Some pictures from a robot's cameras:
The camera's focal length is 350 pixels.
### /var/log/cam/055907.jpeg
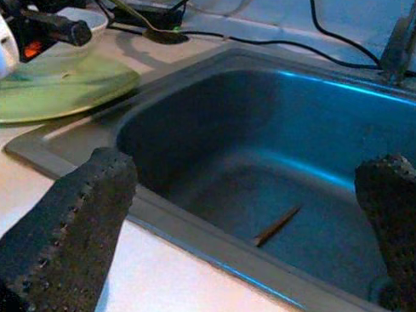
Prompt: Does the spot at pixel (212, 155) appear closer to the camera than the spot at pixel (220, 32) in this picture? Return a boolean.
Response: True

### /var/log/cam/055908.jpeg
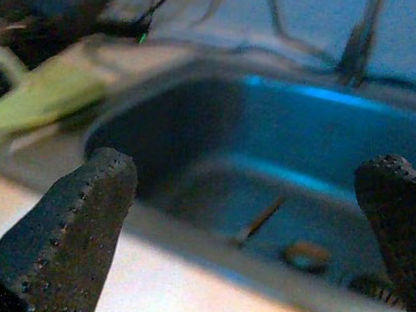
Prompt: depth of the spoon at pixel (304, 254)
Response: 0.454 metres.

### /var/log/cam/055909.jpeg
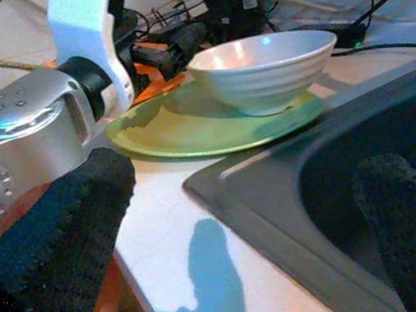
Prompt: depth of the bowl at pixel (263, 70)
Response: 0.295 metres.

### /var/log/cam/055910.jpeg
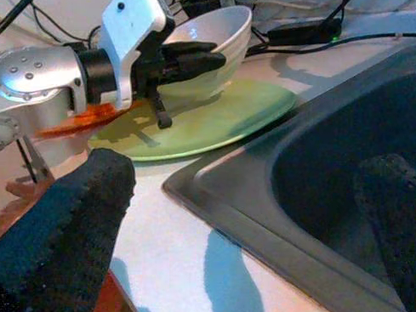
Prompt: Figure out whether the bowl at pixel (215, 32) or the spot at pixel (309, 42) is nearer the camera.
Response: The bowl at pixel (215, 32).

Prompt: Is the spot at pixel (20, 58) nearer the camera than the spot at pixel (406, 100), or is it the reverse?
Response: The spot at pixel (20, 58).

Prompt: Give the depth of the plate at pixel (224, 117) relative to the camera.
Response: 0.388 metres.

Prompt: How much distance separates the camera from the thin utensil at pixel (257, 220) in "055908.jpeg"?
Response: 0.511 metres.

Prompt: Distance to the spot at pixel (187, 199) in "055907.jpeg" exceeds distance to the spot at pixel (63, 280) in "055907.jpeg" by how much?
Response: 0.436 metres.

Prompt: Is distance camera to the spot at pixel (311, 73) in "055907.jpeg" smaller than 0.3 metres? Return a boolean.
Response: False

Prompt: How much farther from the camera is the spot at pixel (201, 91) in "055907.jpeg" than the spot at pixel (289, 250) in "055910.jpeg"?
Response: 0.276 metres.

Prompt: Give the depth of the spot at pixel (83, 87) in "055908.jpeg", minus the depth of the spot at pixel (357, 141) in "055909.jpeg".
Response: 0.085 metres.

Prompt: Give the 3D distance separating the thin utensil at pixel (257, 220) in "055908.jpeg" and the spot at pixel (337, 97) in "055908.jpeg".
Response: 0.219 metres.

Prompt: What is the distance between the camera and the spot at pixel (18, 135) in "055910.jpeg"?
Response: 0.273 metres.

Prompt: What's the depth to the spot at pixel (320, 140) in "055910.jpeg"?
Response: 0.346 metres.

